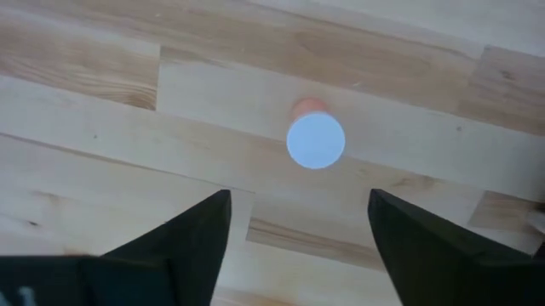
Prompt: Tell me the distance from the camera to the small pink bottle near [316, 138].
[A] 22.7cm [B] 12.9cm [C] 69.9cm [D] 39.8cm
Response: [B]

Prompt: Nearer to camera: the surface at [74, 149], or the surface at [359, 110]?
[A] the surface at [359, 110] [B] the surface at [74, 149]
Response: [A]

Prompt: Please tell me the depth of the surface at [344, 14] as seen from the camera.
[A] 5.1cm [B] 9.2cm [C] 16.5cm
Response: [C]

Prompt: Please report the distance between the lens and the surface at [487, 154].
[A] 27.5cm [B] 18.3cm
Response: [B]

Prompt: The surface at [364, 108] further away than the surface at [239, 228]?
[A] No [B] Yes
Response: [A]

